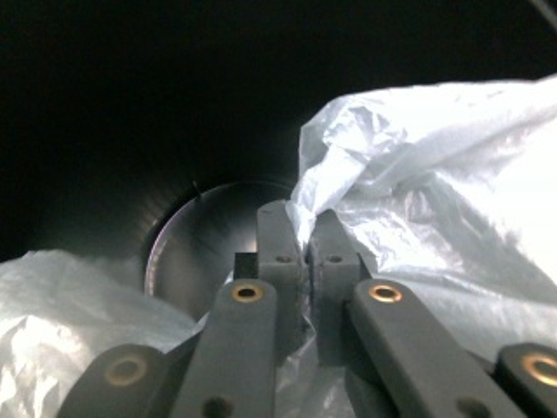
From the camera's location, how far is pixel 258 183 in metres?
0.35

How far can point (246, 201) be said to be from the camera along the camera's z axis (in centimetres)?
35.2

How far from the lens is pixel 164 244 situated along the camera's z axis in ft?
1.11

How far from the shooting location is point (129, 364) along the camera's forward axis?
5.7 cm
